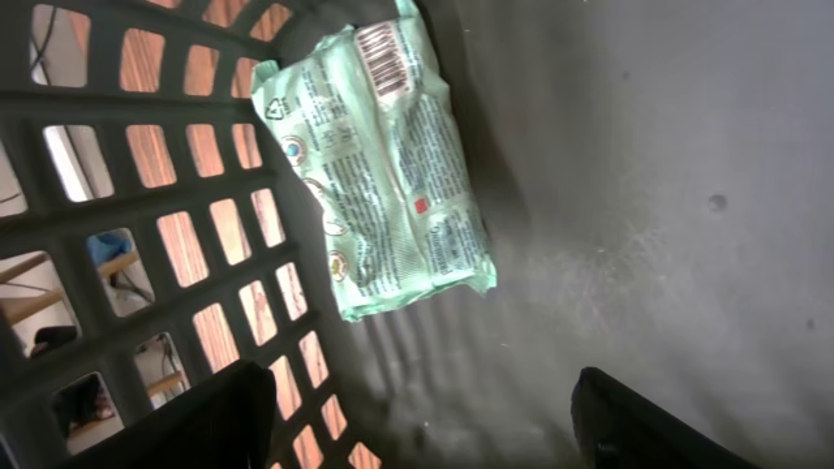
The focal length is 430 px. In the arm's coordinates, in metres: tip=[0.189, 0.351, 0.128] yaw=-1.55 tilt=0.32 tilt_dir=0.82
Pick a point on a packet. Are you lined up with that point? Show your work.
Packet: at (390, 170)
Going straight down, the gripper lands at: (458, 281)
Error right in the image ≈ -0.031 m
Error up in the image ≈ 0.041 m
Image right, in the arm's axes = (cos(yaw), sin(yaw)) = (cos(-1.55), sin(-1.55)) = (0.021, -1.000)
Image up, in the arm's axes = (-sin(yaw), cos(yaw)) = (1.000, 0.021)
Move = error right × image right + error up × image up = -0.031 × (0.021, -1.000) + 0.041 × (1.000, 0.021) = (0.040, 0.032) m
New position = tip + move = (0.189, 0.351) + (0.040, 0.032) = (0.229, 0.383) m
Length of the move = √(0.040² + 0.032²) = 0.051 m
Lined up (within 0.02 m)? 0.051 ≥ 0.02, so no
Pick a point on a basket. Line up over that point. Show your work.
Basket: at (78, 111)
Going straight down, the gripper lands at: (458, 281)
Error right in the image ≈ -0.102 m
Error up in the image ≈ 0.060 m
Image right, in the arm's axes = (cos(yaw), sin(yaw)) = (cos(-1.55), sin(-1.55)) = (0.021, -1.000)
Image up, in the arm's axes = (-sin(yaw), cos(yaw)) = (1.000, 0.021)
Move = error right × image right + error up × image up = -0.102 × (0.021, -1.000) + 0.060 × (1.000, 0.021) = (0.058, 0.103) m
New position = tip + move = (0.189, 0.351) + (0.058, 0.103) = (0.247, 0.454) m
Length of the move = √(0.058² + 0.103²) = 0.118 m
Lined up before moving (within 0.02 m)? 0.118 ≥ 0.02, so no
